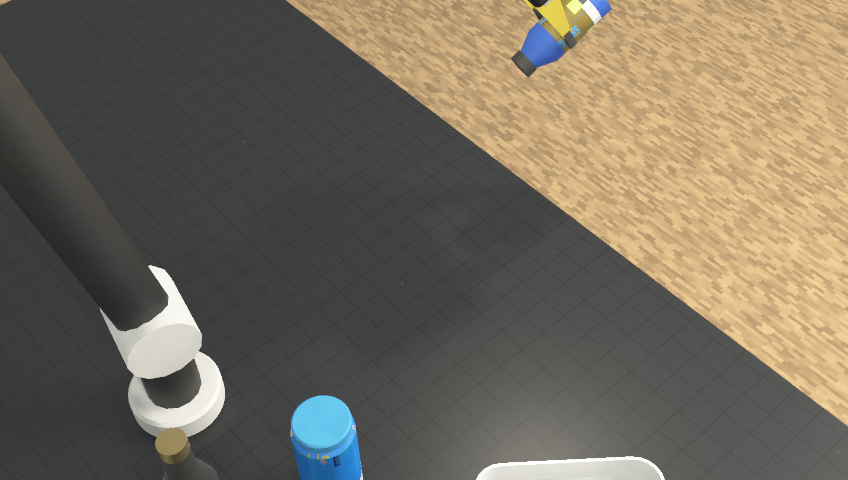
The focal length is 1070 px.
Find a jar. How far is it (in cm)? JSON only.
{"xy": [325, 440], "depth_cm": 111.4}
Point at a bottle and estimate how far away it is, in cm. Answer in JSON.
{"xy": [551, 41], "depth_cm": 119.8}
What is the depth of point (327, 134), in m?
1.619
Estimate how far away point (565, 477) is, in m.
1.235
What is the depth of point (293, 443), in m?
1.134
